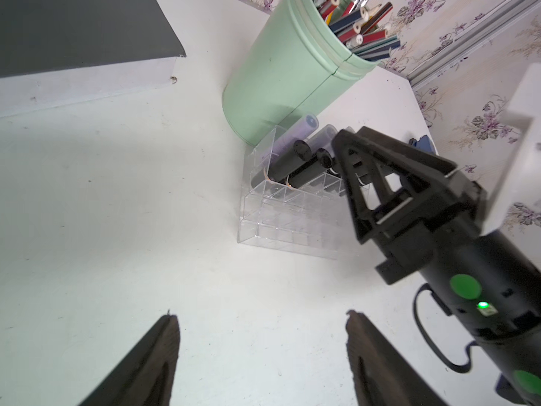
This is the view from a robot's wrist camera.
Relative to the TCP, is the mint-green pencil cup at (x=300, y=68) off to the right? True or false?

true

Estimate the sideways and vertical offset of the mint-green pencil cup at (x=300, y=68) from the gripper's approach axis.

1.2in right / 2.9in up

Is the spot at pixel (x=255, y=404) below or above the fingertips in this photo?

below

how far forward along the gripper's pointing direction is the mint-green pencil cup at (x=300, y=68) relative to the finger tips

6.8in

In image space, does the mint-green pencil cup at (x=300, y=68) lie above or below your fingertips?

above

